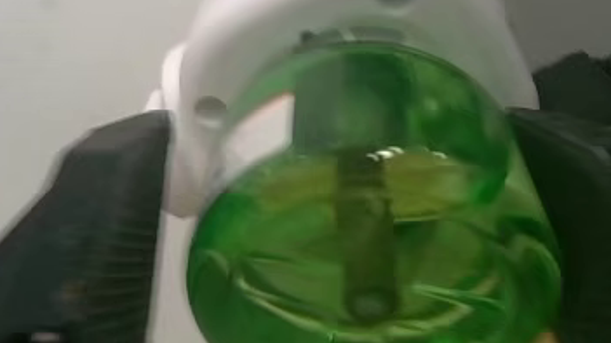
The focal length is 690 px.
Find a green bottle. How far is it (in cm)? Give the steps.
Position in the image: (376, 260)
Endpoints: (213, 185), (560, 283)
Span in pixels = sqrt((560 - 213)^2 + (283 - 185)^2) = 361 px
True span ≈ 4.1 cm
Depth = focal length * true span / span in pixels = 690 * 4.1 / 361 = 7.8 cm
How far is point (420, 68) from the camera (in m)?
0.088
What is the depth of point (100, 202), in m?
0.074
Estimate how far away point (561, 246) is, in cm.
8.1
